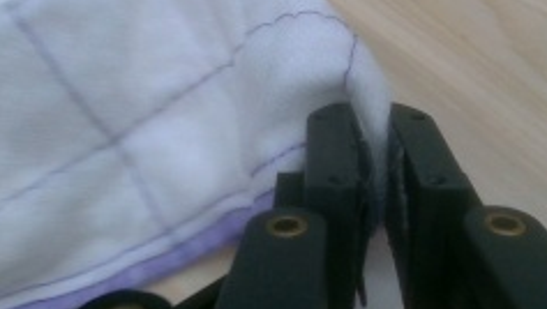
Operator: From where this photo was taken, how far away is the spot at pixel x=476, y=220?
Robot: around 0.068 meters
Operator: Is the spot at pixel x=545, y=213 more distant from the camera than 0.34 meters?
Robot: no
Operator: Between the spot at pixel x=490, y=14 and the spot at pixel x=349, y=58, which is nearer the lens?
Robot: the spot at pixel x=349, y=58
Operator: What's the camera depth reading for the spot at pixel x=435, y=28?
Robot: around 0.175 meters
